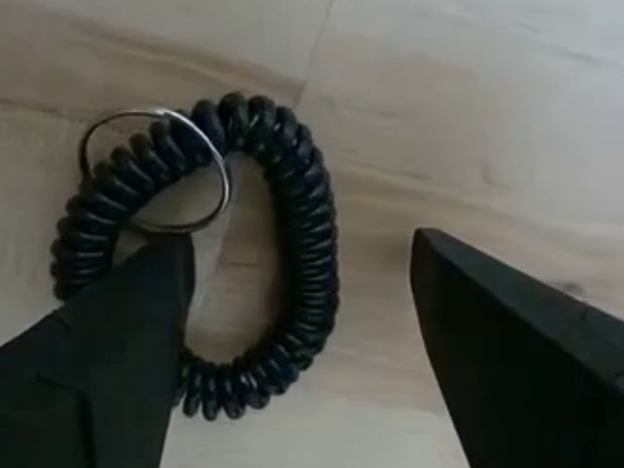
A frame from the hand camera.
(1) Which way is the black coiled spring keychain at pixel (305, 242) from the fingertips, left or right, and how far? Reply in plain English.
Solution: For the fingers to line up with the black coiled spring keychain at pixel (305, 242), the hand should shift 0.002 m to the left.
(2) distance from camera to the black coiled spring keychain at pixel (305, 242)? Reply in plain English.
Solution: From the viewpoint of this photo, the black coiled spring keychain at pixel (305, 242) is 0.102 m away.
